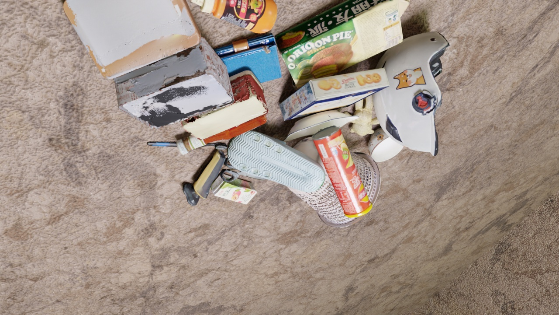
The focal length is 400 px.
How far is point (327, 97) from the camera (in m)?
0.857
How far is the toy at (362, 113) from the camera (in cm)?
103.9
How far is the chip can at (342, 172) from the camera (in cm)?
94.2
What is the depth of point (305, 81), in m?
0.887
